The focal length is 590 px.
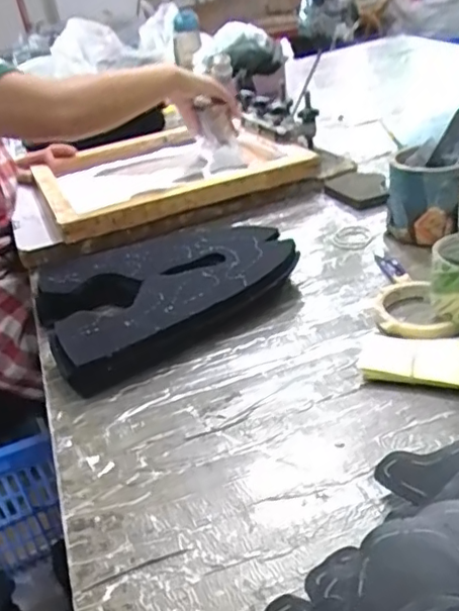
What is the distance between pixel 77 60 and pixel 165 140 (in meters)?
0.644

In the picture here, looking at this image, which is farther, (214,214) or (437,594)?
(214,214)

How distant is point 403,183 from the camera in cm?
71.1

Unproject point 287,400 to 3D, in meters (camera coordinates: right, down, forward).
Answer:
(0.053, 0.087, 0.543)

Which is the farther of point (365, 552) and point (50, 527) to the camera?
point (50, 527)

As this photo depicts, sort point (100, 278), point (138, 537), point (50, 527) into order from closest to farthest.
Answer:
point (138, 537)
point (100, 278)
point (50, 527)

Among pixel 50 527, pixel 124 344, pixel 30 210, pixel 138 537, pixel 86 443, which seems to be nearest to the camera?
pixel 138 537

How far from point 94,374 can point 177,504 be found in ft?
0.578

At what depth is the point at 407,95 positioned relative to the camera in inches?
67.40

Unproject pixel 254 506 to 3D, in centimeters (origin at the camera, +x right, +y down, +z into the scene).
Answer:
(1.9, 15.1, 44.6)

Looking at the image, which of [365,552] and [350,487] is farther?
[350,487]

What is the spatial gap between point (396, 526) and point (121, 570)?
19.0 cm

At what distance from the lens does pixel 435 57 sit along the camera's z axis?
178.8 cm

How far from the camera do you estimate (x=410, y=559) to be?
35.2 centimetres

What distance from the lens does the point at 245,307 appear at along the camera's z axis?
644mm

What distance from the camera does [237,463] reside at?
1.593 feet

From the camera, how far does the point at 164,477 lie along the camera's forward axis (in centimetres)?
48.0

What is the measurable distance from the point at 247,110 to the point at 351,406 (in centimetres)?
73.6

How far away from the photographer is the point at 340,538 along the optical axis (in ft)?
1.352

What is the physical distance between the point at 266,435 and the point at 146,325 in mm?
179

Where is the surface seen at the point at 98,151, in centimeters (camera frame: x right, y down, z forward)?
(-25.4, -29.8, 113.3)

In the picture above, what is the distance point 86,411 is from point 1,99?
0.393 meters

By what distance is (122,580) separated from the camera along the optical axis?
0.406m
